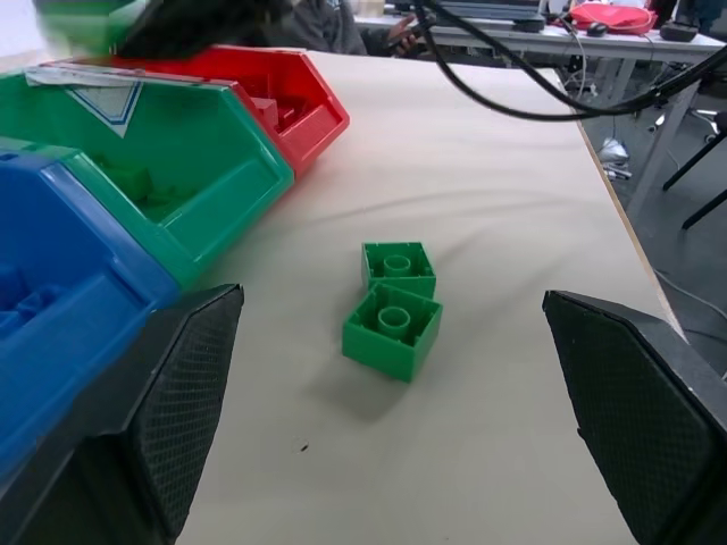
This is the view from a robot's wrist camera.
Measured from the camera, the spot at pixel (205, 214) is 21cm away.
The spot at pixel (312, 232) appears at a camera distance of 27cm.
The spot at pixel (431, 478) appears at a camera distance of 15cm.
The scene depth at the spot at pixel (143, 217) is 18cm.
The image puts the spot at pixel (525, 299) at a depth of 23cm.
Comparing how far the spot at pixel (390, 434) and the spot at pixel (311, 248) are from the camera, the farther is the spot at pixel (311, 248).
